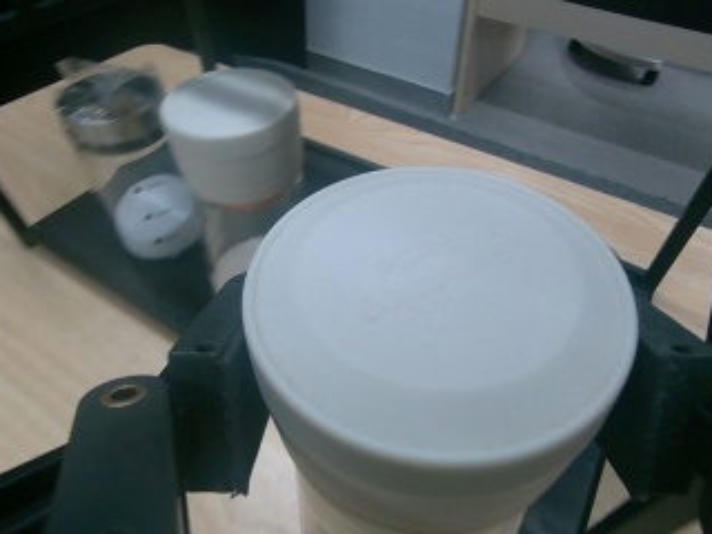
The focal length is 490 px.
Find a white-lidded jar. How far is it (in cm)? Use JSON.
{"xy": [439, 301], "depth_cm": 7.1}
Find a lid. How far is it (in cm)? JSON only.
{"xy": [230, 107], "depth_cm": 21.4}
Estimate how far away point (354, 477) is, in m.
0.063
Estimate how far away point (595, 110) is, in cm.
177.3
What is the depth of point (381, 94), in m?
1.828
